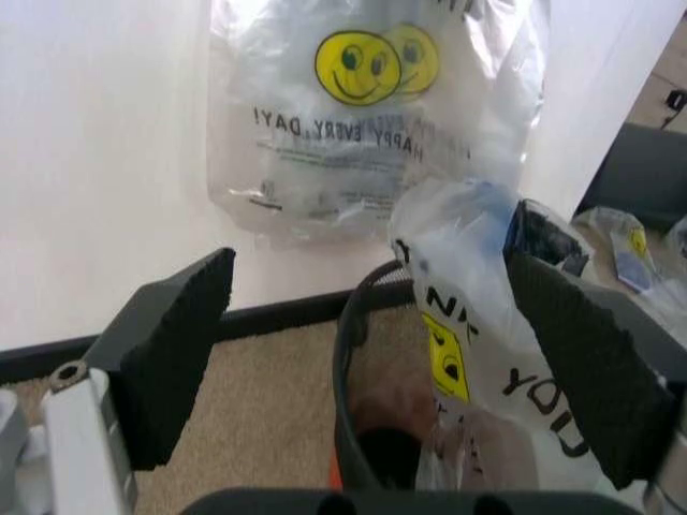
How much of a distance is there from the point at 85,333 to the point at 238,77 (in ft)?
1.25

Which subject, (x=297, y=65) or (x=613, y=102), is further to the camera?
(x=613, y=102)

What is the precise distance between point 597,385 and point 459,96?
0.34 meters

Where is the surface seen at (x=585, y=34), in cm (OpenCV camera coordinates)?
(34.9, -24.3, 50.7)

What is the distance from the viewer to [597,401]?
89 millimetres

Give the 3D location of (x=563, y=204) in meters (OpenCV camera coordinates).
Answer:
(0.442, -0.083, 0.708)

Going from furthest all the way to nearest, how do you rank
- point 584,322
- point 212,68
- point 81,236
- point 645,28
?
point 645,28 > point 81,236 > point 212,68 > point 584,322

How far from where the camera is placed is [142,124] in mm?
383

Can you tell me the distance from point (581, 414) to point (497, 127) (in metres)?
0.32

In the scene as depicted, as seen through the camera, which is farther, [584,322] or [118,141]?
[118,141]

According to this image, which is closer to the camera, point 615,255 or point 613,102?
point 613,102

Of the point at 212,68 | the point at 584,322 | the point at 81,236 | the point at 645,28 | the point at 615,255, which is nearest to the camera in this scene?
the point at 584,322

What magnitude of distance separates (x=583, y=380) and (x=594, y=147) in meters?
0.70

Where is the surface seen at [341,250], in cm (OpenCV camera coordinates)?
(-0.4, -1.0, 57.2)

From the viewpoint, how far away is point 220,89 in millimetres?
347

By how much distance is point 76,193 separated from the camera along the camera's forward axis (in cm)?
39.9

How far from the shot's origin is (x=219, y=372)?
56.4 cm

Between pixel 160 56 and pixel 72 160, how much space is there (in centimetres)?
13.5

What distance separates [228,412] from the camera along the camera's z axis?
533 mm

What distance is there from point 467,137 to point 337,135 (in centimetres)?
14.5

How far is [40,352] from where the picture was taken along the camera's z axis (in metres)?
0.49

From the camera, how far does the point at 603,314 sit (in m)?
0.09

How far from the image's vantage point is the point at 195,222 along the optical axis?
1.526 ft
